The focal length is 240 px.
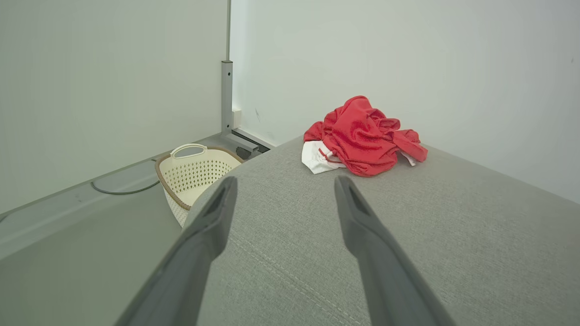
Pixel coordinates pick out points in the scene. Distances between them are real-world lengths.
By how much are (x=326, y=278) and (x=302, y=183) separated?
0.480 ft

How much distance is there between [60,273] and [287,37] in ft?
3.128

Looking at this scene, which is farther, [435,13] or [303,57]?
[303,57]

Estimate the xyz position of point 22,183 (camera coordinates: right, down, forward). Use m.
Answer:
(-0.659, 0.048, 0.540)

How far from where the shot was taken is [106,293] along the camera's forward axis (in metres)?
0.494

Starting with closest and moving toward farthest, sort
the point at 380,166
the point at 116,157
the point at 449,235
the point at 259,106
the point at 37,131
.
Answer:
the point at 449,235 → the point at 380,166 → the point at 37,131 → the point at 116,157 → the point at 259,106

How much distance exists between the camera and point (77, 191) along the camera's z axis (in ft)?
2.322

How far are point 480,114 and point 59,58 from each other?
3.412 feet

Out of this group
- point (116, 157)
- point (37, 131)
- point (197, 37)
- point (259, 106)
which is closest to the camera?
point (37, 131)

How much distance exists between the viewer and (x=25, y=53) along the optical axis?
0.476 m

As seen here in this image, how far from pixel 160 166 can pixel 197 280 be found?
2.420 feet

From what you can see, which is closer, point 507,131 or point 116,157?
point 507,131

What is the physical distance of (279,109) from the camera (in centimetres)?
98.1

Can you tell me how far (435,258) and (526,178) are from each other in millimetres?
567

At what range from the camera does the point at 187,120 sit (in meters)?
0.893

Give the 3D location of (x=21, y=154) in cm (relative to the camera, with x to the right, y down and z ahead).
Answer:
(-63.6, -2.2, 52.3)

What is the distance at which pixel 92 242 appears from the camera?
0.603 metres

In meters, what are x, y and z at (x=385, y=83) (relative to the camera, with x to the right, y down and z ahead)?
(0.286, -0.238, 0.737)

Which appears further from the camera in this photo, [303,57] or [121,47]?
[303,57]

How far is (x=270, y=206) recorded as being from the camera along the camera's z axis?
12.76 inches

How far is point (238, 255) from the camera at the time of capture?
28.3cm

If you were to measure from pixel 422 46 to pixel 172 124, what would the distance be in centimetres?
81.0

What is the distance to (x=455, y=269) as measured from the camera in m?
0.252
